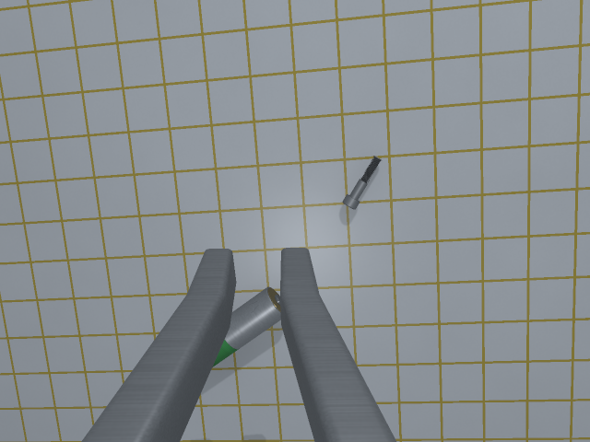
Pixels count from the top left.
Along the camera's viewing axis, point (58, 315) is 197 mm out.
The range from the camera to the bolt at (361, 184) is 170 mm.
The estimated depth of the battery at (251, 321) from the camera is 173 mm.
The vector from the battery at (251, 321) to the bolt at (361, 184) has a length of 70 mm.
Point (282, 202) appears at a camera distance of 179 mm.
Comparing how far point (75, 331) and point (569, 44) are from the camera, the nearer is point (569, 44).
The distance from the camera to point (467, 283) is 177 mm.
The camera sees point (313, 197) at a depth of 178 mm.
